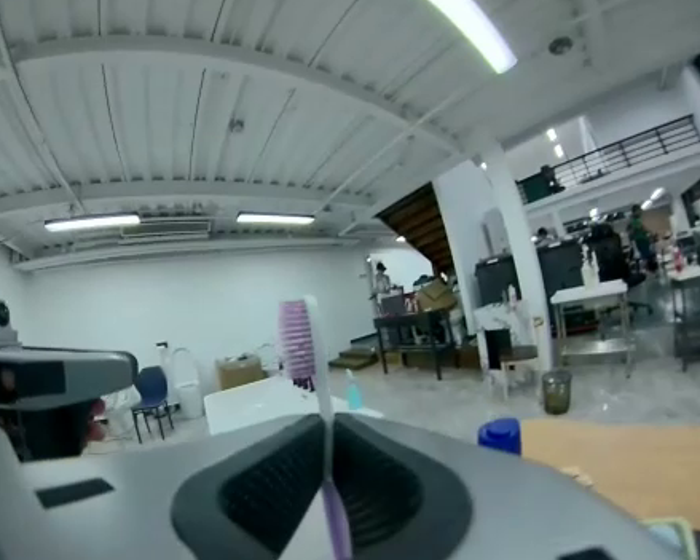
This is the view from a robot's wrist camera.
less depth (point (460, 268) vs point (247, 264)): point (460, 268)
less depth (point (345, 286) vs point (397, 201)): point (397, 201)
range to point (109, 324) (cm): 271
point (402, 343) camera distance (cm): 375
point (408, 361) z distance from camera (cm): 367
